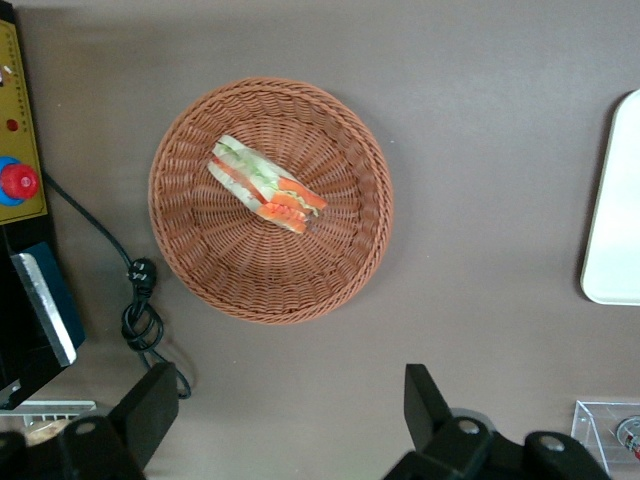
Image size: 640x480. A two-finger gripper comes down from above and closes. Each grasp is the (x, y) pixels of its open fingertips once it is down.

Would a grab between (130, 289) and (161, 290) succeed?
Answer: Yes

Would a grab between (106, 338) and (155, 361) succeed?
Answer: No

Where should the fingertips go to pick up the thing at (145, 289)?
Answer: [[121, 309], [169, 337]]

